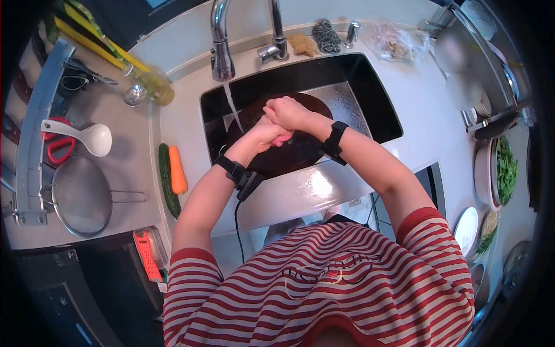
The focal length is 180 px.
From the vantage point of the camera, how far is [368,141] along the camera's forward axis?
285 millimetres

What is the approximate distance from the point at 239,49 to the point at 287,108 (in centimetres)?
37.1

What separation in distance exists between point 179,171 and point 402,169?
1.855ft

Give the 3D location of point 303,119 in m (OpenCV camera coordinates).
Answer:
(0.065, -0.095, 0.344)

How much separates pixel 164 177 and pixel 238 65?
0.447m

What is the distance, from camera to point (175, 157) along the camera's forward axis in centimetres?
50.9

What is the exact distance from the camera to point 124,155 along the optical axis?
1.256 feet

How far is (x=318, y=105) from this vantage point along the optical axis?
0.590 meters

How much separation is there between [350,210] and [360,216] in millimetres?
137

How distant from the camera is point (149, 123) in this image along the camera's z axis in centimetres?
50.7

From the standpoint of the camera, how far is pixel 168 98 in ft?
1.741

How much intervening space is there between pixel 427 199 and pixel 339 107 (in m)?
0.622

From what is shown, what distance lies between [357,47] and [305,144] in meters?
0.455

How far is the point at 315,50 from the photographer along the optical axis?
51.3 cm

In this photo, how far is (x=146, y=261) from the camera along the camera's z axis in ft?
1.307

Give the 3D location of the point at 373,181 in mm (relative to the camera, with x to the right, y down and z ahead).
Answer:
(178, 26, 272)

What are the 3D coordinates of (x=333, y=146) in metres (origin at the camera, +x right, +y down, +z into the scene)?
(0.118, -0.037, 0.317)

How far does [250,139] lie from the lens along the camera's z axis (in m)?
0.358
